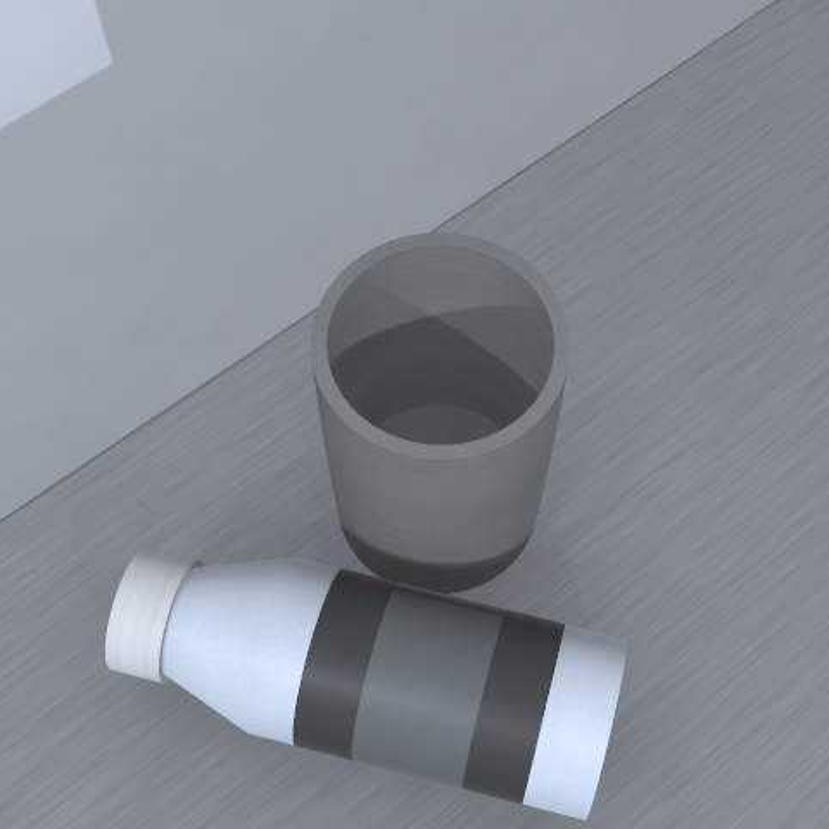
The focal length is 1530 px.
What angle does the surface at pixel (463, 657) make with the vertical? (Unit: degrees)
About 85 degrees
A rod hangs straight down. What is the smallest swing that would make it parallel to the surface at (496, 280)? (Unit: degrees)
About 0 degrees
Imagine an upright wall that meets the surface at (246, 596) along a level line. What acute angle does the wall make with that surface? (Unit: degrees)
About 67 degrees
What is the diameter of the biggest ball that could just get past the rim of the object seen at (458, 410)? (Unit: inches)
About 1.9 inches
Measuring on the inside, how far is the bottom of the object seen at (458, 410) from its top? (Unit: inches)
About 3.0 inches
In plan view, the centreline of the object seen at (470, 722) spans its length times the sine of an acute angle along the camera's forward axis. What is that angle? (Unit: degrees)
About 15 degrees
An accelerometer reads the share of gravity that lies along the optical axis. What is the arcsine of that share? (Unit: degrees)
About 64 degrees
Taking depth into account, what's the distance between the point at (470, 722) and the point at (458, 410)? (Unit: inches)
About 3.8 inches
